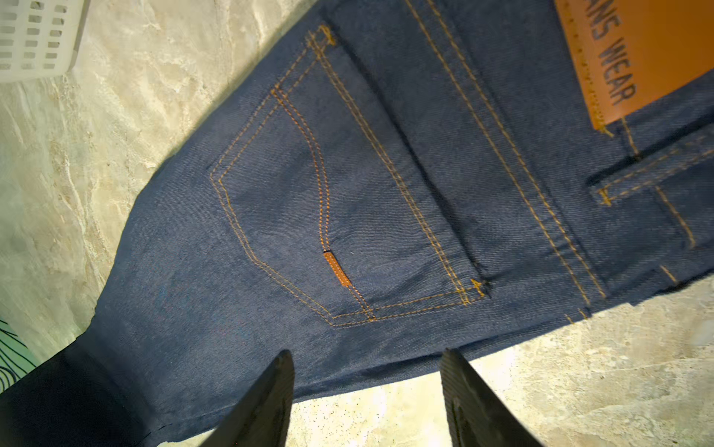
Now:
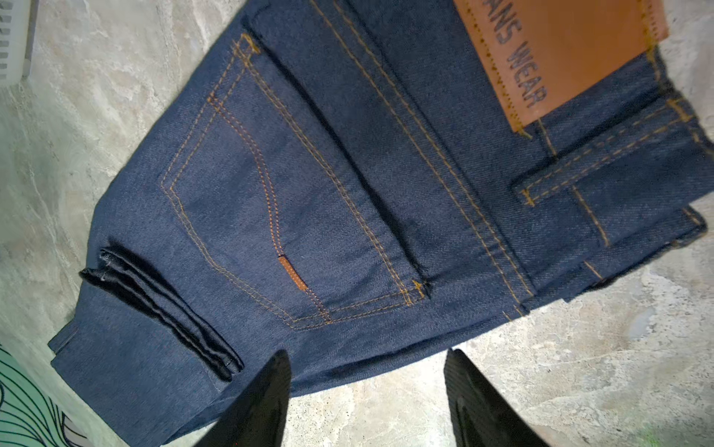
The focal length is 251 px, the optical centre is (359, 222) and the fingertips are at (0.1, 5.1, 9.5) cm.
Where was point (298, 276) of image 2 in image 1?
[342, 272]
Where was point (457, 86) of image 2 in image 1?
[543, 81]
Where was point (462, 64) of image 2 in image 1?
[551, 59]
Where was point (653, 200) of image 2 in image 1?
out of view
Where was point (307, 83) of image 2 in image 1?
[379, 77]
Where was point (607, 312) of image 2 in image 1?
[671, 318]
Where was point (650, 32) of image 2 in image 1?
out of view
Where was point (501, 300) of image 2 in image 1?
[569, 302]
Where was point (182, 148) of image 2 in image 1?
[237, 140]
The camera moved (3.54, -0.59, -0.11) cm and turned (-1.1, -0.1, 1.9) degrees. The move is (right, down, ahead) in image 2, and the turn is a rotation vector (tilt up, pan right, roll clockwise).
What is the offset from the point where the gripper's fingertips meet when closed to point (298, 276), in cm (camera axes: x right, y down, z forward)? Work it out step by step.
Same point in image 1: (342, 272)
Lens distortion: small
Without the rotation = (342, 272) rotated by (1.1, 0.1, -1.9) degrees = (344, 268)
Disparity in x = 344 - 298 = 46 px
Pixels from centre = 344 - 359 = -15 px
Depth = (focal length × move right - pixels from centre × move ahead) / disparity = (251 × 3.54 - (-15) × (-0.11)) / 46 = (888.54 - 1.65) / 46 = 886.89 / 46 = 19.3 cm
Right of the camera ≈ -4.8 cm
Down from the camera ≈ 3.9 cm
From the fingertips = (right, down, depth) - fingertips = (-4.8, 3.9, 19.3) - (0.1, 5.1, 9.5) = (-4.9, -1.2, 9.8) cm
Would the fingertips close on that exact spot? no
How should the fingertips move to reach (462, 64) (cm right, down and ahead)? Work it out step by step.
Same point in image 1: (551, 59)
Lens distortion: small
Without the rotation = (551, 59) rotated by (1.1, 0.1, -1.9) degrees = (549, 45)
Disparity in x = 549 - 462 = 87 px
Pixels from centre = 549 - 359 = 190 px
Depth = (focal length × move right - pixels from centre × move ahead) / disparity = (251 × 3.54 - 190 × (-0.11)) / 87 = (888.54 - (-20.9)) / 87 = 909.44 / 87 = 10.5 cm
Right of the camera ≈ 4.3 cm
Down from the camera ≈ -6.2 cm
From the fingertips = (right, down, depth) - fingertips = (4.3, -6.2, 10.5) - (0.1, 5.1, 9.5) = (4.2, -11.3, 1.0) cm
Would the fingertips close on that exact spot? no
